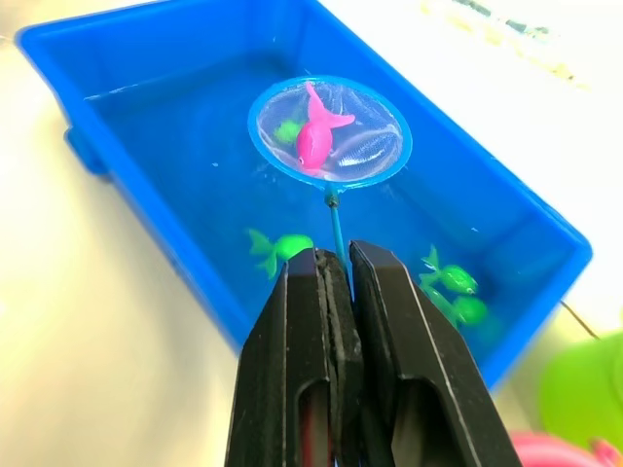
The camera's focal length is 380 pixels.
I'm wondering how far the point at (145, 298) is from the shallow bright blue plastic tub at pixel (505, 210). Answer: 22.4 cm
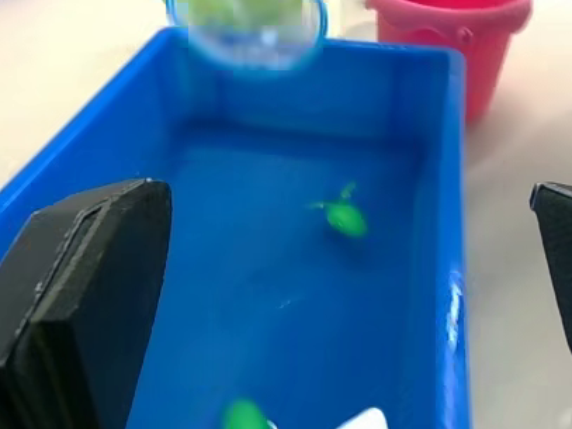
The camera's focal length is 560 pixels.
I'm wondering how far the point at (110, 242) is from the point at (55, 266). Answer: 0.7 cm
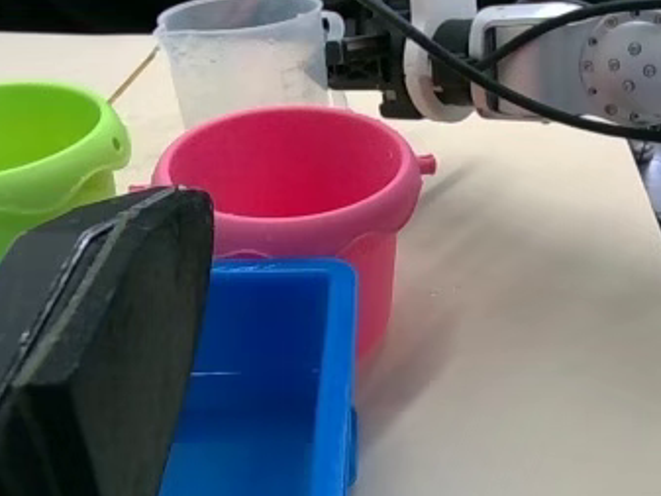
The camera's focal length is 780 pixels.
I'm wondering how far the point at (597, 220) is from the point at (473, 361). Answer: 11.7 cm
